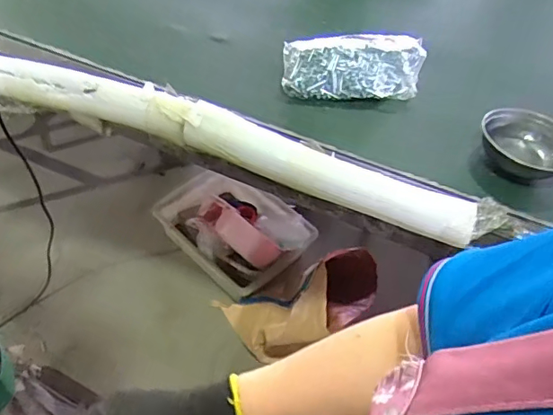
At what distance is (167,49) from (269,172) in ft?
1.259

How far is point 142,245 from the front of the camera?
71.45 inches

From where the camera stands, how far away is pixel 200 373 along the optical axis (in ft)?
5.302

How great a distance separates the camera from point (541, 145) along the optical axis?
930 millimetres

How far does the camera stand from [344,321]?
1.311 meters

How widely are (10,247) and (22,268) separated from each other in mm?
111

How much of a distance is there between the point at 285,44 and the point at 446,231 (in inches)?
20.72

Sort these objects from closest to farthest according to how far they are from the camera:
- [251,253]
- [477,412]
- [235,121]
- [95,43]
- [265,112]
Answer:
[477,412]
[235,121]
[265,112]
[95,43]
[251,253]

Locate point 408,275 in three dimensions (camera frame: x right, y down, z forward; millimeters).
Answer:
(396, 203, 1549)

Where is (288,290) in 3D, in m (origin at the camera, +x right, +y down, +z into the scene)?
(0.037, 0.266, 1.626)

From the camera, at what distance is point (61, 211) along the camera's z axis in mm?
1696

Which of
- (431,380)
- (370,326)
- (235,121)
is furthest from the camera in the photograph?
(235,121)

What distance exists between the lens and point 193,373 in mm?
1613

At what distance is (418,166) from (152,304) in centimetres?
104.3

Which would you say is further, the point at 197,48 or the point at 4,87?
the point at 197,48

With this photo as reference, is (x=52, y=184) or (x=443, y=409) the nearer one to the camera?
(x=443, y=409)

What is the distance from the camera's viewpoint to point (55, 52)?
0.957 meters

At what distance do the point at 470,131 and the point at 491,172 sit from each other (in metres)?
0.168

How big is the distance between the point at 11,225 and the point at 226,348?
3.022 ft

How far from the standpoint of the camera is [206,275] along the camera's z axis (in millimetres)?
1747

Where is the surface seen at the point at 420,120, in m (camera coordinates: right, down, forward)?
(0.282, -0.171, 1.010)

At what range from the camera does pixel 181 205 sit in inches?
73.70

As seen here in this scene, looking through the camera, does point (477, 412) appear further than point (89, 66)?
No
